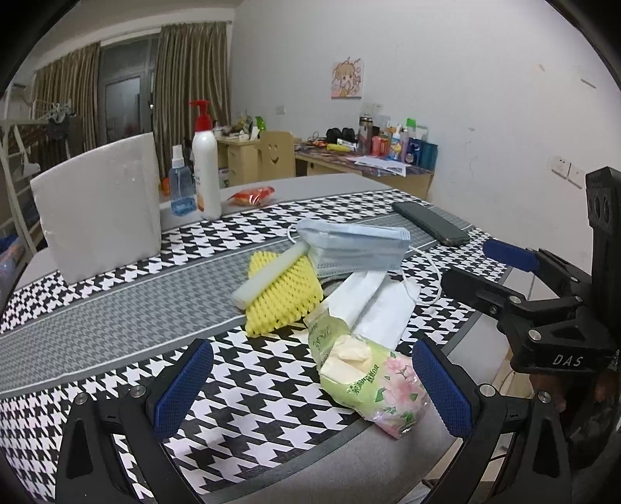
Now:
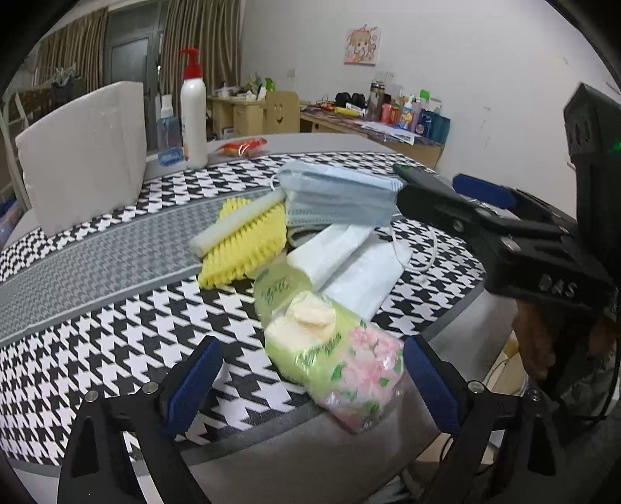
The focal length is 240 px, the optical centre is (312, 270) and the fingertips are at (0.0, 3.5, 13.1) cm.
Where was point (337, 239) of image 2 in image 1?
[359, 285]
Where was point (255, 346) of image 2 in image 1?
[307, 382]
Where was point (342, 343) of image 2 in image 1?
[380, 371]
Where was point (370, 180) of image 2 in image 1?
[384, 233]
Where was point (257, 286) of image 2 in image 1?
[310, 337]
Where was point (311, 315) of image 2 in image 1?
[352, 353]
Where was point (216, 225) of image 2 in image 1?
[251, 279]
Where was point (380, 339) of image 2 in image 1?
[407, 364]
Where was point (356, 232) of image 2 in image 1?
[373, 276]
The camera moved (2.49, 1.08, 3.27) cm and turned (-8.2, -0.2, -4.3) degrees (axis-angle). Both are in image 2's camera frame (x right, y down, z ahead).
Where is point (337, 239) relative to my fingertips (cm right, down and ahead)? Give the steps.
Match in image 1: (359, 285)
Lens distortion: small
Corrected for the turn = (359, 285) rotated by (8.2, 0.2, 4.3) degrees = (360, 254)
Disparity in x = 360 − 337 = 23 px
Pixels from centre = 360 − 312 = 48 px
Depth = (focal length × move right − pixels from centre × move ahead) / disparity = (240 × 2.49 − 48 × 3.27) / 23 = (597.6 − 156.96) / 23 = 440.64 / 23 = 19.2 cm
Right of the camera = (x − centre x) × depth / focal length = (337 − 312) × 19.2 / 240 = 2.0 cm
Down from the camera = (y − centre y) × depth / focal length = (239 − 270) × 19.2 / 240 = -2.5 cm
Offset = (right, down, depth) − fingertips = (2.0, -2.5, 19.2) − (0.0, 3.5, 13.1) = (2.0, -6.0, 6.1) cm
Would the fingertips close on that exact spot? no
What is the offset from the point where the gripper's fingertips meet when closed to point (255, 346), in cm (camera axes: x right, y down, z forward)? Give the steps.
Match in image 1: (307, 382)
Lens distortion: small
Corrected for the turn = (307, 382) rotated by (8.2, 0.2, 4.3) degrees = (301, 342)
Disparity in x = 301 − 255 = 46 px
Pixels from centre = 301 − 312 = -11 px
Depth = (focal length × move right − pixels from centre × move ahead) / disparity = (240 × 2.49 − (-11) × 3.27) / 46 = (597.6 − (-35.97)) / 46 = 633.57 / 46 = 13.8 cm
Right of the camera ≈ -3.4 cm
Down from the camera ≈ 4.7 cm
Offset = (right, down, depth) − fingertips = (-3.4, 4.7, 13.8) − (0.0, 3.5, 13.1) = (-3.4, 1.2, 0.7) cm
Would the fingertips close on that exact spot? maybe
